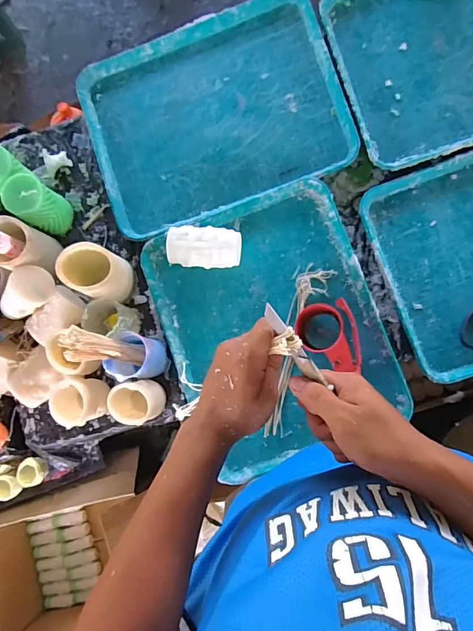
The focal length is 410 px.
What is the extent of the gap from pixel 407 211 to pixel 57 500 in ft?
3.885

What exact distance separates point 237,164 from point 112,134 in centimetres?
24.0

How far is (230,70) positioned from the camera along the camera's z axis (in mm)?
761

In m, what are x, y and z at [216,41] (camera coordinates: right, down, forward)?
(-0.034, -0.499, 0.780)

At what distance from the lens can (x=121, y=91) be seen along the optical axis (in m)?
0.794

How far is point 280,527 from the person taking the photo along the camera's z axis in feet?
1.132

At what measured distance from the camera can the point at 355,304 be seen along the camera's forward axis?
680 mm

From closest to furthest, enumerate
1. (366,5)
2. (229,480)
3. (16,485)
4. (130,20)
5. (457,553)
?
1. (457,553)
2. (229,480)
3. (366,5)
4. (16,485)
5. (130,20)

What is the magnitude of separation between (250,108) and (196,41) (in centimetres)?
17.1

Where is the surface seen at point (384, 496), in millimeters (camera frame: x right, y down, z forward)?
(131, 160, 348)

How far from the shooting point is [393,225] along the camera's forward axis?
69.1cm

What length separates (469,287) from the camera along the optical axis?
65.5 centimetres

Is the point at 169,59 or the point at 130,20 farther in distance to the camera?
the point at 130,20

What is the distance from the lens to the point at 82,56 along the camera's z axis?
1663 millimetres

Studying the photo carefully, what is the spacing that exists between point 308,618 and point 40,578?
1430 mm

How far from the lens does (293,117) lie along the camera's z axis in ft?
2.393

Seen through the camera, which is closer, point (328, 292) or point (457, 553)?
point (457, 553)

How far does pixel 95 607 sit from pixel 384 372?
0.504m

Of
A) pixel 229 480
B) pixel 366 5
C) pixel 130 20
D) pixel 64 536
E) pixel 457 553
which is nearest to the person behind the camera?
pixel 457 553

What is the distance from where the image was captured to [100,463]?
1.212 metres

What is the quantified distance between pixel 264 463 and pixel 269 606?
40.7 cm

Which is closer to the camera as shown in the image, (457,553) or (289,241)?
(457,553)

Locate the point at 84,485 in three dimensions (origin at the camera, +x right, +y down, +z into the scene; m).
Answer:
(-0.450, 0.506, 1.204)
